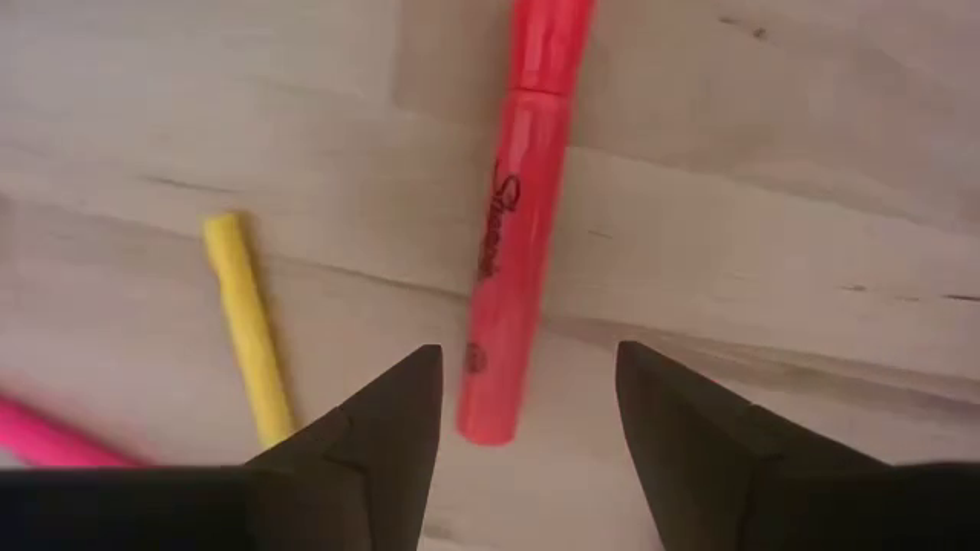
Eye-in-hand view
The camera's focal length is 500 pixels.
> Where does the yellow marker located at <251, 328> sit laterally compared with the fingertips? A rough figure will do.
8 centimeters to the left
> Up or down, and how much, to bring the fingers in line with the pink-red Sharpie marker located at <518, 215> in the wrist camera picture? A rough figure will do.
3 centimeters up
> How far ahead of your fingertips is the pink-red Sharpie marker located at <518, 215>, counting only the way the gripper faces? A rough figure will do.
2 centimeters
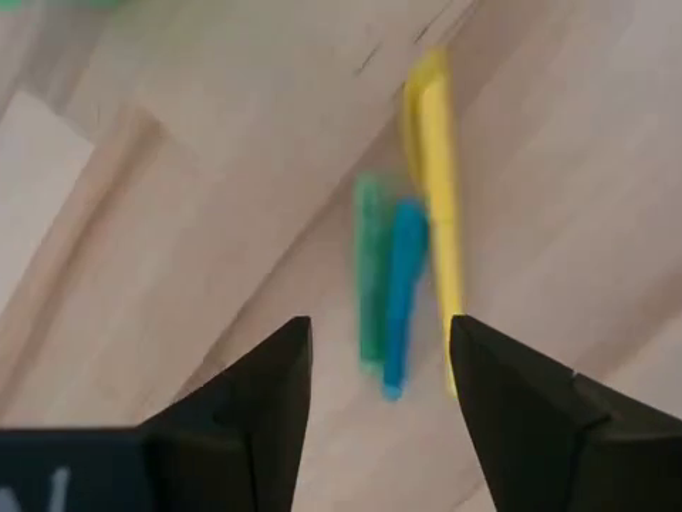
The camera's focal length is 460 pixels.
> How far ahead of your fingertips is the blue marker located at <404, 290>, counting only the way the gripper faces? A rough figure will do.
8 centimeters
